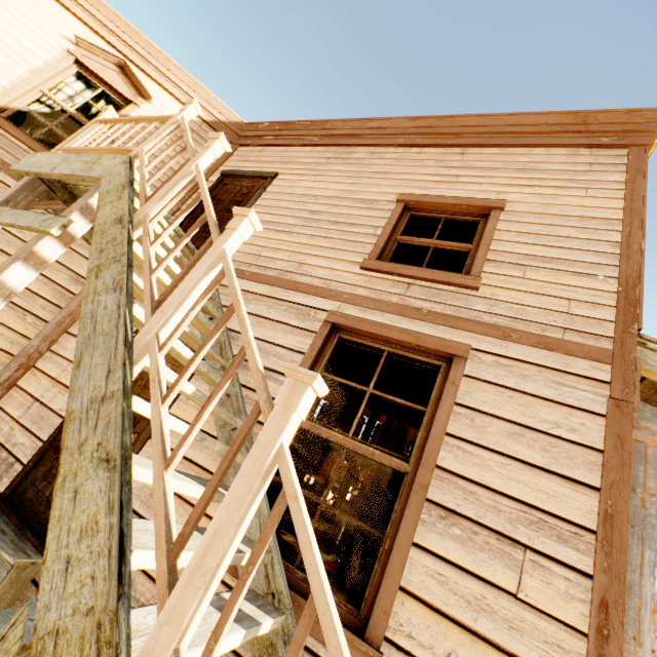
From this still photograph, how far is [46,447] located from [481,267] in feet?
16.1

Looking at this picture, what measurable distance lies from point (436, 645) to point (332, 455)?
11.8 meters

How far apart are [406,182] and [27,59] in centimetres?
628

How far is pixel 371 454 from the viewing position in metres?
2.71

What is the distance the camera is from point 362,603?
2227mm

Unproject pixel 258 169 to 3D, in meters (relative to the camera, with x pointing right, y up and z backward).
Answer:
(-1.23, 2.76, -5.73)

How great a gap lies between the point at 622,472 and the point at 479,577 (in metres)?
1.17

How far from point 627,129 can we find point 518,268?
2.43m

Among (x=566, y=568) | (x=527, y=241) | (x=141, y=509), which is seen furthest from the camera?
(x=527, y=241)

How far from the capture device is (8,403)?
157 inches

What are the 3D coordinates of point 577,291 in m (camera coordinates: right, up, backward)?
(2.27, 0.34, -3.00)

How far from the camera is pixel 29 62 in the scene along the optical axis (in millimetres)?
5195

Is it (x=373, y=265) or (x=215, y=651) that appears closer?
(x=215, y=651)

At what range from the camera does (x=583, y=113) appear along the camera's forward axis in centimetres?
412

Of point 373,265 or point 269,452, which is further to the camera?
point 373,265

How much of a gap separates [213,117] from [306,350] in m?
5.61

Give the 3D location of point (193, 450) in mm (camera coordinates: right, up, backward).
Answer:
(-1253, -1129, -3049)

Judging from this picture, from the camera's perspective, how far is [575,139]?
4.07 metres

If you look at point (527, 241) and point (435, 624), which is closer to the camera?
point (435, 624)

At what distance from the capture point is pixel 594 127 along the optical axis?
4020 millimetres

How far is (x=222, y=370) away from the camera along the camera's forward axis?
3264 millimetres

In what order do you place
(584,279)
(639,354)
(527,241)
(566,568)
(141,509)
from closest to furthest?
(566,568) < (639,354) < (141,509) < (584,279) < (527,241)

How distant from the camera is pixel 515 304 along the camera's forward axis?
308 centimetres
